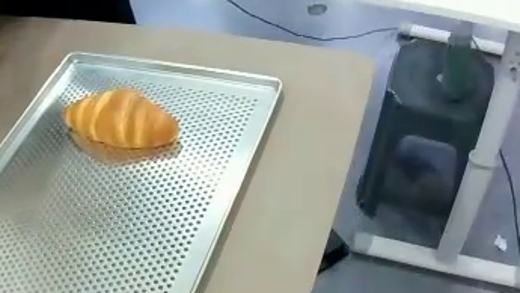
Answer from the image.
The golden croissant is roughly 66 mm across.
